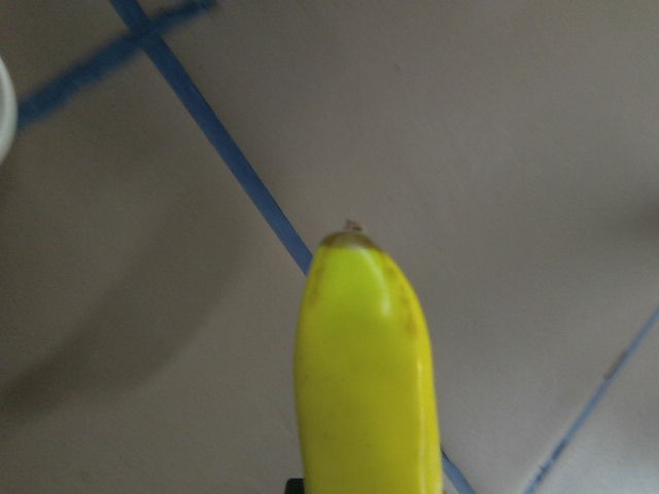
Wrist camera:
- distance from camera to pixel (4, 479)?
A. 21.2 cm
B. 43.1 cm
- A
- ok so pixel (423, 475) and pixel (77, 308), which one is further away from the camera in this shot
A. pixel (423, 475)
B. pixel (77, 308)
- B
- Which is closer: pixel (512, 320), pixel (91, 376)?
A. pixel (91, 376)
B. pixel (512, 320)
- A
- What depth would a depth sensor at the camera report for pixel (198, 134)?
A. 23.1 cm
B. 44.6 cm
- A
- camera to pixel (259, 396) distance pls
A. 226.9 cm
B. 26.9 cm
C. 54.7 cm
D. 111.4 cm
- B
